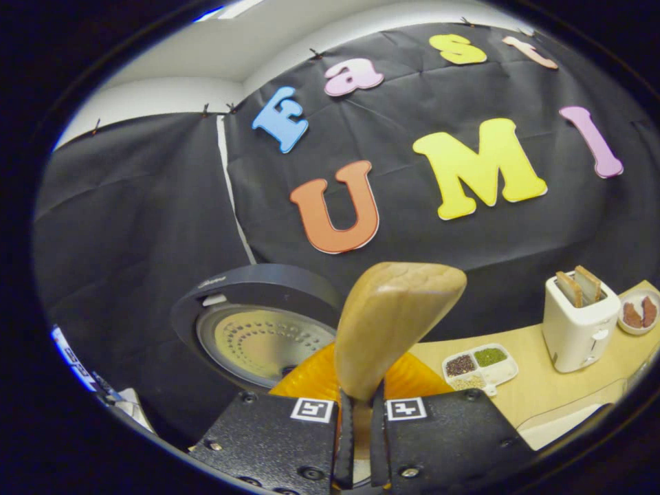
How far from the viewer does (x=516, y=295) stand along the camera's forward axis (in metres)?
0.460

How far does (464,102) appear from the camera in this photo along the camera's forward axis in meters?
0.470

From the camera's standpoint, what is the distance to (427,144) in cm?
56.0

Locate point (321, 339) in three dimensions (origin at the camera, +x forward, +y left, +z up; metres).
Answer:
(0.203, 0.011, -0.104)

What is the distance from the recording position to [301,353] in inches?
8.71

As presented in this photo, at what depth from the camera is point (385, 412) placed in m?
0.060

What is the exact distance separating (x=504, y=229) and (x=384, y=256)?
1.246 feet

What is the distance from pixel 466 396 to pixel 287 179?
0.857 m

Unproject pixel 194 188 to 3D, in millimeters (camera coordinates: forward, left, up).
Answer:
(789, 591, 289)

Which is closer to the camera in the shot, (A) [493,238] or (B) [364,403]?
(B) [364,403]

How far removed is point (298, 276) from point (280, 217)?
68.5 cm

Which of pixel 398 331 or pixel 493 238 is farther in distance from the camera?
pixel 493 238

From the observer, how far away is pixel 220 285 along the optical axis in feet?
0.539

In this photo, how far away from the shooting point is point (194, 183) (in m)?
0.793

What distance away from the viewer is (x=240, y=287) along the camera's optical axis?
0.162m

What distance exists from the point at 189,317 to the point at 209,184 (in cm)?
87.7

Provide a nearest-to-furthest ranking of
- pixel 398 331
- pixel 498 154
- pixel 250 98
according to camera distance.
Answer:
1. pixel 398 331
2. pixel 498 154
3. pixel 250 98

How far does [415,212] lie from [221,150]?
100.4cm

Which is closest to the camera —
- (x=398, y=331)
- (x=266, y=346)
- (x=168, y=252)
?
(x=398, y=331)

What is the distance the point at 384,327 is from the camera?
0.069 metres

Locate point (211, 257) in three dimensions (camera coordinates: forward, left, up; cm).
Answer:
(79.3, 47.9, -4.2)

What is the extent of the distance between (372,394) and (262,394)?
2.00 inches

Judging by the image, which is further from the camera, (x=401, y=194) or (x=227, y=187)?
(x=227, y=187)
